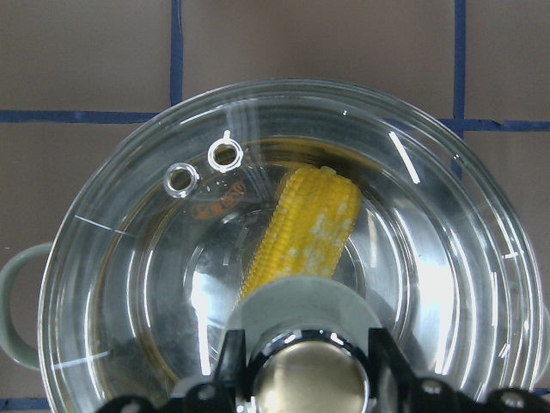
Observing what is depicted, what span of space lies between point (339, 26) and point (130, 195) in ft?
0.764

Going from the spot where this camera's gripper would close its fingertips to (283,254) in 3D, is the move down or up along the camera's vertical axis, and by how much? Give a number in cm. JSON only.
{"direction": "up", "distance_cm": 2.9}

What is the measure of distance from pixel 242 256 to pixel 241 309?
0.138 metres

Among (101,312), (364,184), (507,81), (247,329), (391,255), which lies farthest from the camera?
(507,81)

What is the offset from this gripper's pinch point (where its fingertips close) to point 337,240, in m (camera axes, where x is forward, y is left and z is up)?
(0.091, -0.025, 0.037)

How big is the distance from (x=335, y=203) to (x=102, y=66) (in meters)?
0.227

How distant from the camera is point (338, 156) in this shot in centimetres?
23.1

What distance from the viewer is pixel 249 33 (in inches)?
13.04

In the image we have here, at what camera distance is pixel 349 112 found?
0.691ft

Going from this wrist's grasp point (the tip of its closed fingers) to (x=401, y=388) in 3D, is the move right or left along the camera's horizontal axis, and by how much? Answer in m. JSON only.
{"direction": "right", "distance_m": 0.025}

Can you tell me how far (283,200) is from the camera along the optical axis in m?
0.256

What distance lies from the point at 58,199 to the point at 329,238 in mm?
229

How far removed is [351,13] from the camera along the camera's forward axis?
13.23 inches

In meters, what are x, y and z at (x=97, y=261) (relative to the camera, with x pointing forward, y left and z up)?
(0.207, 0.096, -0.030)

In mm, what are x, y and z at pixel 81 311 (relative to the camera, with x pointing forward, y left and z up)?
(204, 102, -55)

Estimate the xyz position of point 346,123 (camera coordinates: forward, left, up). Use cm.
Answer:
(21.4, -3.6, 4.3)

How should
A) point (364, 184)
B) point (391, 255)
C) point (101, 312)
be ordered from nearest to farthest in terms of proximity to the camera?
point (101, 312) → point (364, 184) → point (391, 255)

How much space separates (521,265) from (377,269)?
0.098 meters

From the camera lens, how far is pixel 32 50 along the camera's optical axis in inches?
12.66

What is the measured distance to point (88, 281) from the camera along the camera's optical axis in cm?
20.5

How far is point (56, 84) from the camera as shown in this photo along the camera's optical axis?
323mm

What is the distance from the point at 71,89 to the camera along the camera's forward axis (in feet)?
1.064

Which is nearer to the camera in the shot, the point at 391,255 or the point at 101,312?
the point at 101,312

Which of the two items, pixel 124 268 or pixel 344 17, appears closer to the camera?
pixel 124 268

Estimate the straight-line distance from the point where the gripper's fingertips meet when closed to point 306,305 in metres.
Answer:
0.019

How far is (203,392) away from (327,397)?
50 mm
